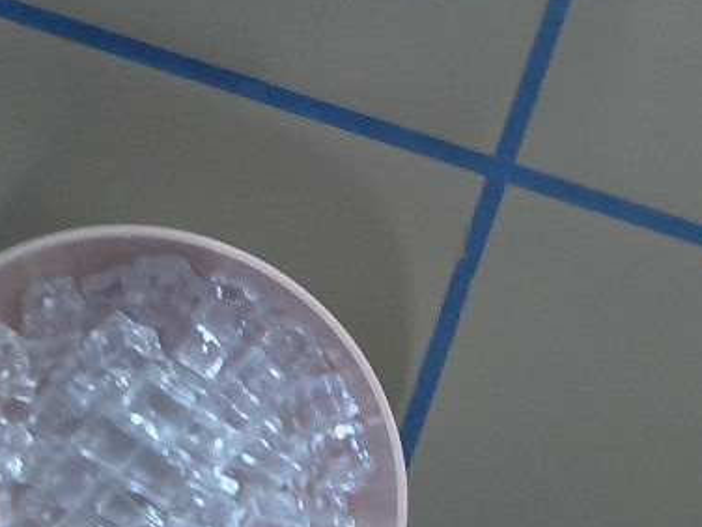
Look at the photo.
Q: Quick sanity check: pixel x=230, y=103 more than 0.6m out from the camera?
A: nope
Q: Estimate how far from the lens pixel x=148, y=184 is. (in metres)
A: It's about 0.395m away.
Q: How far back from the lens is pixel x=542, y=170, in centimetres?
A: Close to 40.4cm.
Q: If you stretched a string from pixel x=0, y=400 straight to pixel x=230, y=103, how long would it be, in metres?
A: Straight line: 0.163m.
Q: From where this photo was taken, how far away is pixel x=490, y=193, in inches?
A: Depth: 15.9in.
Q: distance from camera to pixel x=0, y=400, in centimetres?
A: Pixel x=0, y=400 sits about 35.3cm away.
